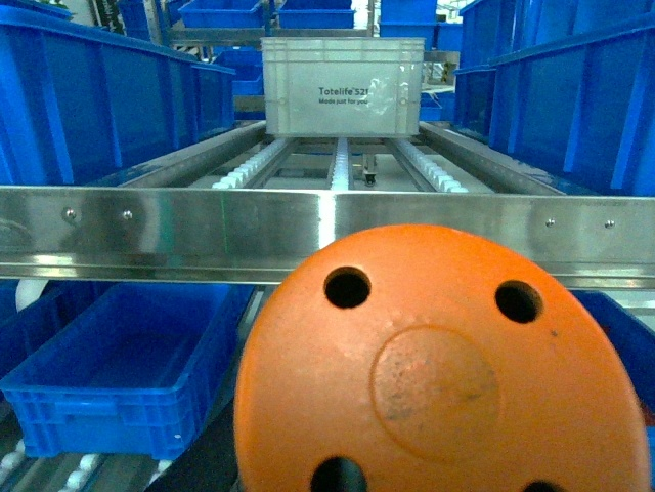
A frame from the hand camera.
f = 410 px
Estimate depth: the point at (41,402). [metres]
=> 0.704 metres.
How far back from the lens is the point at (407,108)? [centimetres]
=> 100.1 centimetres.
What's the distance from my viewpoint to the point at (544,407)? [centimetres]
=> 6.5 centimetres.
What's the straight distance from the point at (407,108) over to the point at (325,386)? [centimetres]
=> 102.4 centimetres.
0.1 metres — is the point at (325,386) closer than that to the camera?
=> Yes.
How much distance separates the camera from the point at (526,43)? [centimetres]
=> 79.3 centimetres.
